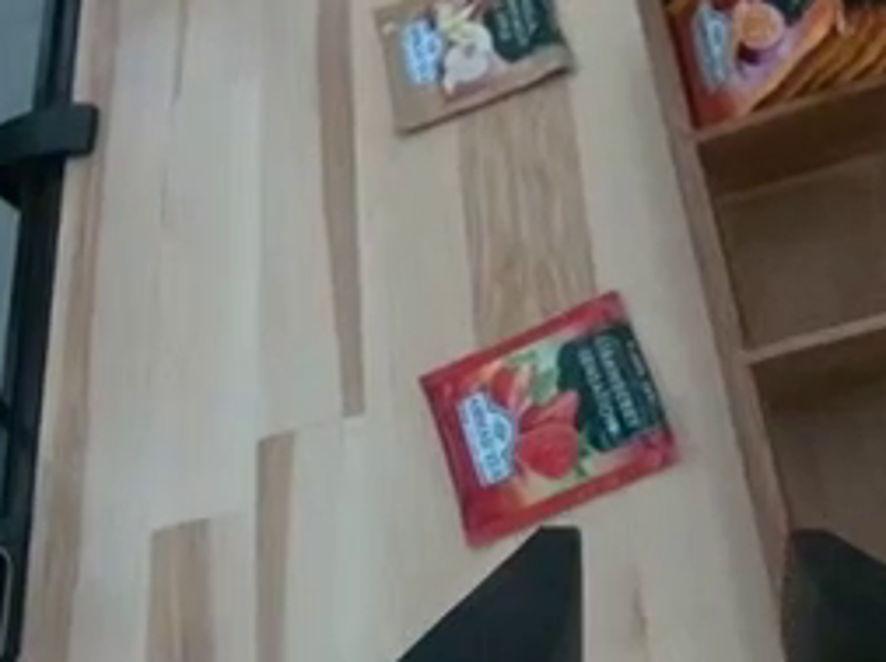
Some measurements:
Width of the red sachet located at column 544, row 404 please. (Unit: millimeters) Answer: 73 mm
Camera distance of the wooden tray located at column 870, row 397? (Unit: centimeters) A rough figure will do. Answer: 34 cm
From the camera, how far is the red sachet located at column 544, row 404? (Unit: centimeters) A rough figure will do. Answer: 38 cm
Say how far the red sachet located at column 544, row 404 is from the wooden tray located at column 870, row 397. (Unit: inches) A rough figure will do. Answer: 4 in
